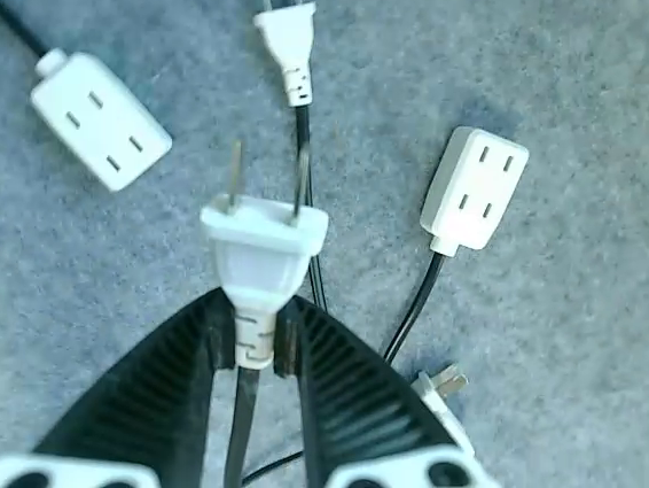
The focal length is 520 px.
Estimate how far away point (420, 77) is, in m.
0.228
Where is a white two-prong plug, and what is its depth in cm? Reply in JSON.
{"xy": [286, 28], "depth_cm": 20.8}
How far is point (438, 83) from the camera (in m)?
0.230
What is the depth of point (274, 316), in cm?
12.3
